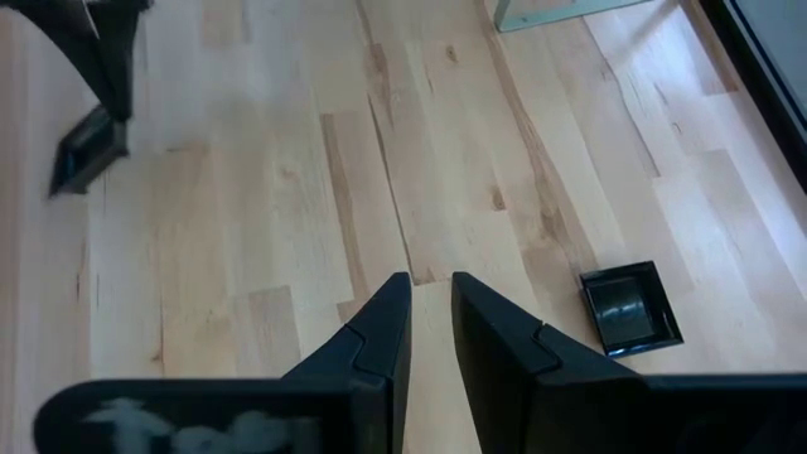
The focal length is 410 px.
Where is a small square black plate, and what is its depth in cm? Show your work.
Location: (626, 296)
Edge pixels: (617, 267), (645, 351)
Apparent size = √((645 - 617)² + (351 - 267)²) = 89 px
Physical size ≈ 6.2 cm
Depth = focal length × physical size / apparent size = 410 × 6.2 / 89 = 28.6 cm
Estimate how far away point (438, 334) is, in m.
0.292
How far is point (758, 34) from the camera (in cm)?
39.0
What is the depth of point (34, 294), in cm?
27.6
